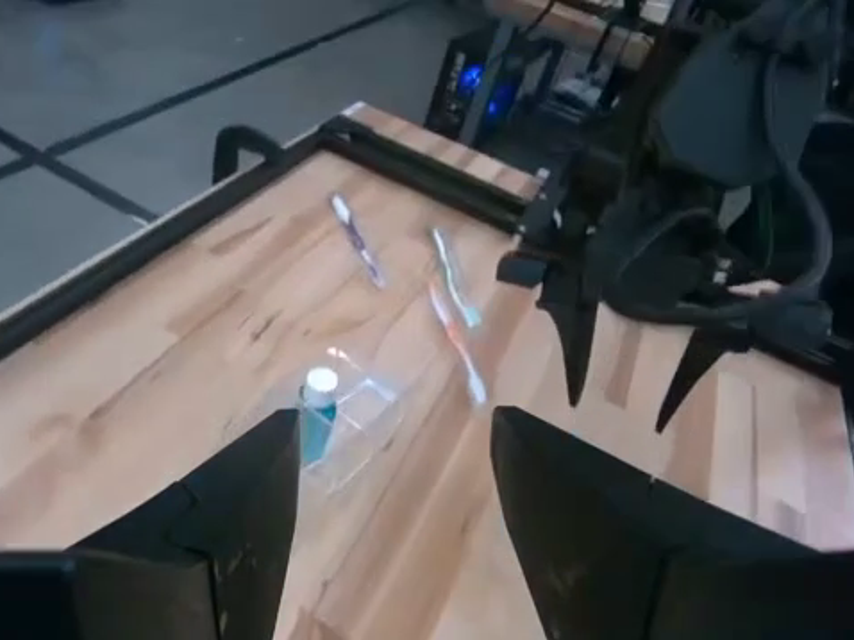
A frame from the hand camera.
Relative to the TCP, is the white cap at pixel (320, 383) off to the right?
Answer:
no
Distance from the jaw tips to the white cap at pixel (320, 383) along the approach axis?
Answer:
0.275m
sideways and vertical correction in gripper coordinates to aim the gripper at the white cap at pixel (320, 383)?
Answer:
left: 0.032m / down: 0.121m
